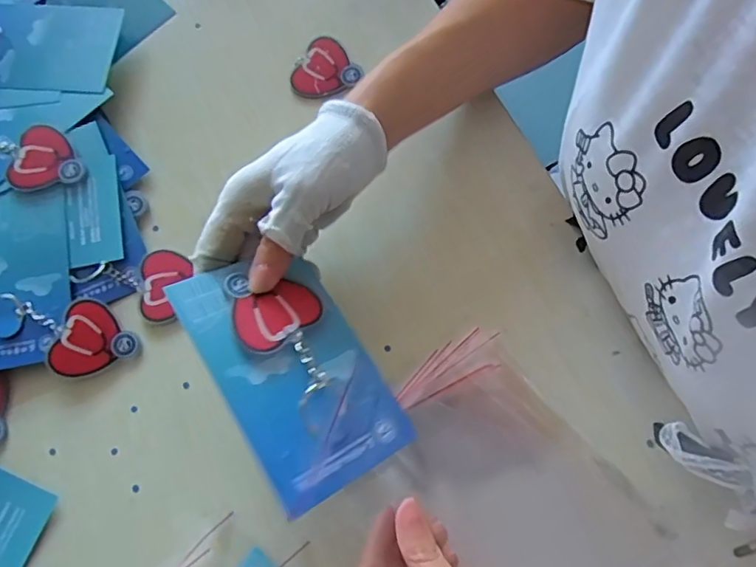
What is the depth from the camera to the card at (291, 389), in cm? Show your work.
Edges: (231, 264), (353, 481)
Physical size across the view ~ 13.1 cm
Apparent size = sqrt((353 - 231)**2 + (481 - 264)**2) = 249 px
Focal length ~ 550 px
Depth = focal length * physical size / apparent size = 550 * 13.1 / 249 = 28.9 cm
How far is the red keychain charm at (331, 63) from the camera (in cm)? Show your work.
Edges: (293, 92), (344, 49)
Physical size across the view ~ 5.3 cm
Apparent size = sqrt((344 - 293)**2 + (92 - 49)**2) = 67 px
Depth = focal length * physical size / apparent size = 550 * 5.3 / 67 = 43.5 cm
